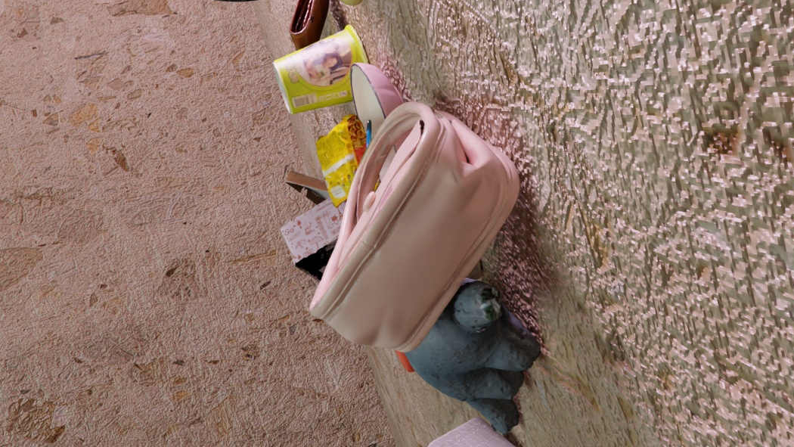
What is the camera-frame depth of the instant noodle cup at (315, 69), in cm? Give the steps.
Edges: (282, 96), (366, 56)
Physical span across the line of sight ≈ 13.4 cm
Span in the image = √((366 - 282)² + (96 - 56)²) = 93 px
Focal length ≈ 690 px
Depth = focal length · physical span / span in the image = 690 · 13.4 / 93 = 99.4 cm
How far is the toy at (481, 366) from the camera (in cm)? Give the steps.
Edges: (420, 343), (518, 423)
Physical span across the line of sight ≈ 12.4 cm
Span in the image = √((518 - 420)² + (423 - 343)²) = 127 px
Depth = focal length · physical span / span in the image = 690 · 12.4 / 127 = 67.4 cm
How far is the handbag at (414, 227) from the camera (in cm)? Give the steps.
Edges: (471, 129), (343, 337)
Physical span across the line of sight ≈ 21.9 cm
Span in the image = √((471 - 343)² + (337 - 129)²) = 244 px
Depth = focal length · physical span / span in the image = 690 · 21.9 / 244 = 61.9 cm
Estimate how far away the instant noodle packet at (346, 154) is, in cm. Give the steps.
Edges: (360, 120), (330, 198)
Physical span across the line of sight ≈ 11.6 cm
Span in the image = √((360 - 330)² + (198 - 120)²) = 84 px
Depth = focal length · physical span / span in the image = 690 · 11.6 / 84 = 95.3 cm
